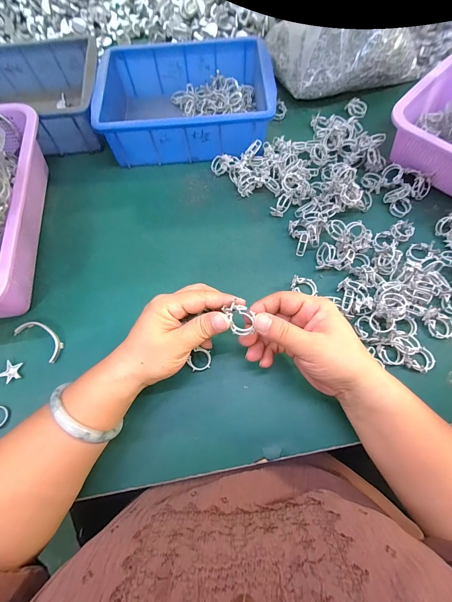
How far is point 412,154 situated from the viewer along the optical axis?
0.356 m

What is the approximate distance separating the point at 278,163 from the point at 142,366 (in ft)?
1.039

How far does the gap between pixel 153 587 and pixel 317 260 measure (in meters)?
0.324

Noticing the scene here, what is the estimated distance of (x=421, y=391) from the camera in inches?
11.23

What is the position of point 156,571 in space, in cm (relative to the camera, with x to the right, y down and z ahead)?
(-4.1, 15.8, 15.8)

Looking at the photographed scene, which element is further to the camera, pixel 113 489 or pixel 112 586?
pixel 113 489

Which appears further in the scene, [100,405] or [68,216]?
[68,216]

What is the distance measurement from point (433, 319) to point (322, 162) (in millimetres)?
252

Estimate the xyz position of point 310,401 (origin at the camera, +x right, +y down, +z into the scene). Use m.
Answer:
(0.088, 0.105, 0.285)

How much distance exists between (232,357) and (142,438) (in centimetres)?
12.4

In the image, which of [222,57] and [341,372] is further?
[222,57]

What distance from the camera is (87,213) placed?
1.284 ft

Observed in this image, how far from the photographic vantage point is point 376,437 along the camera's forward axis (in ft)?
0.758

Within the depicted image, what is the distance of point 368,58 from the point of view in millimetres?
392

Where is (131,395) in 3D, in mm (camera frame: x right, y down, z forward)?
(-84, 84, 239)

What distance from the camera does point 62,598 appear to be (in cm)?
15.5

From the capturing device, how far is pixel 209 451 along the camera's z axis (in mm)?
272

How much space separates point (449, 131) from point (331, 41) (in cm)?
22.0

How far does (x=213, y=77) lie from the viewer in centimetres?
44.0

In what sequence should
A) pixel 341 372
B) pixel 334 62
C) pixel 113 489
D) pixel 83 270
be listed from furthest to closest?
pixel 334 62, pixel 83 270, pixel 113 489, pixel 341 372

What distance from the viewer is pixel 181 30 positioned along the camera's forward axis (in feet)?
1.589

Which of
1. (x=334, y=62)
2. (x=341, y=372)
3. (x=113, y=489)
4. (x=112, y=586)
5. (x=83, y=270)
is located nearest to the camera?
(x=112, y=586)

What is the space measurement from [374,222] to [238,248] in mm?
190
